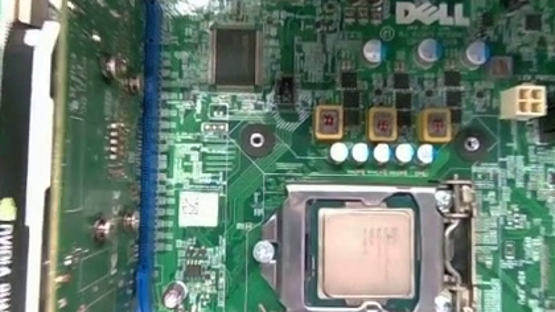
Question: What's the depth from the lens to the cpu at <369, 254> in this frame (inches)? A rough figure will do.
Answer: Approximately 7 in.

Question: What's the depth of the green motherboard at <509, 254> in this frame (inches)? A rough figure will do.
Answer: Approximately 7 in.

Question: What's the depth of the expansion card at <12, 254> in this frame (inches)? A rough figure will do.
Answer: Approximately 4 in.

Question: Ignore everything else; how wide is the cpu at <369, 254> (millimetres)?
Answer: About 32 mm across.

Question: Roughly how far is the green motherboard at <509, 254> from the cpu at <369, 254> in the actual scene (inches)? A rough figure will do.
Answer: Somewhere around 2 in.

